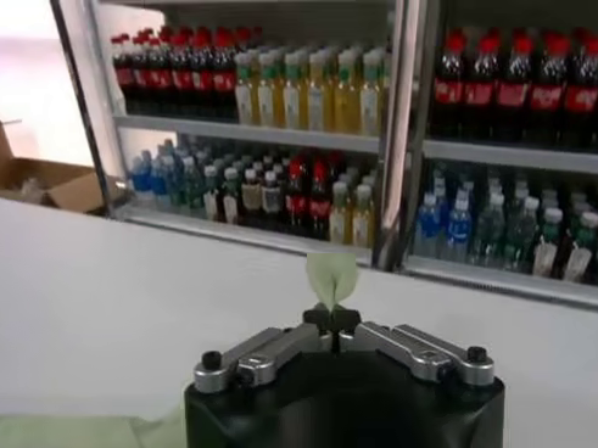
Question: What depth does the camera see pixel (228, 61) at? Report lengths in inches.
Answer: 44.9 in.

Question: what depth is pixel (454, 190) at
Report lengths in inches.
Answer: 44.6 in.

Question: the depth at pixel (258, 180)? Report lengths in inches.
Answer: 49.5 in.

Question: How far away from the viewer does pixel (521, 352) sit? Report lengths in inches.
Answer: 11.4 in.

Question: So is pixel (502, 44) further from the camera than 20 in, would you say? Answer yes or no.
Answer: Yes.

